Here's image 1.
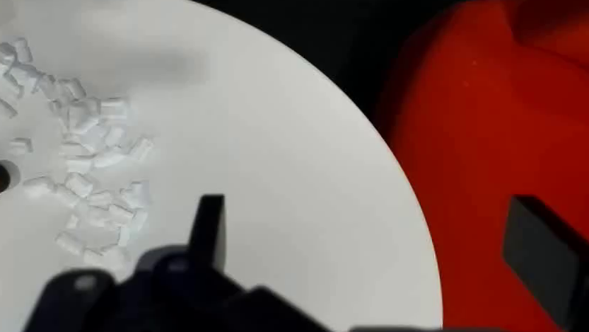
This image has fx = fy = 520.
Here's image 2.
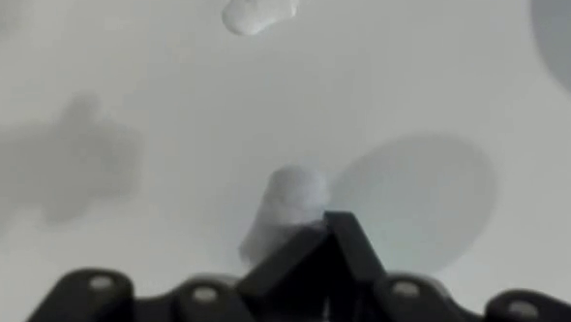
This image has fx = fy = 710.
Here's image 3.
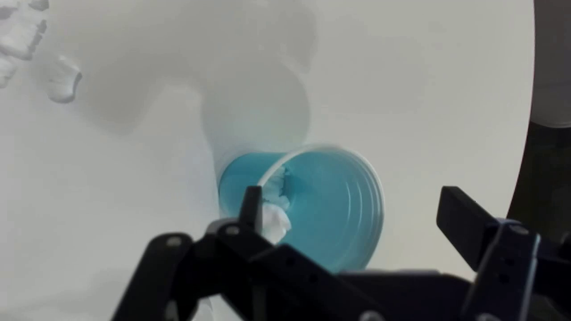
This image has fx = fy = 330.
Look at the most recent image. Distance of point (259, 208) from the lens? Depth: 140 mm.
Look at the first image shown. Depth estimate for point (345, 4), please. Point (345, 4) sits about 1538 mm away.
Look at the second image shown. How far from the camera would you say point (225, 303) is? Depth: 121 mm.
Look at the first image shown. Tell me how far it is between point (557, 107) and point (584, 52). The distance is about 119 mm.
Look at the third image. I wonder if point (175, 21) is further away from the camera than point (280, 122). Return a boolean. false
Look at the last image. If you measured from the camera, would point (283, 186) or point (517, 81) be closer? Looks like point (283, 186).
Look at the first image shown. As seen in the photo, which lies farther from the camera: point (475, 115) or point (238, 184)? Point (475, 115), by depth.
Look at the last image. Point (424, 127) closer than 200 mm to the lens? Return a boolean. false
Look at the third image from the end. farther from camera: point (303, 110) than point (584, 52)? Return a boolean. false
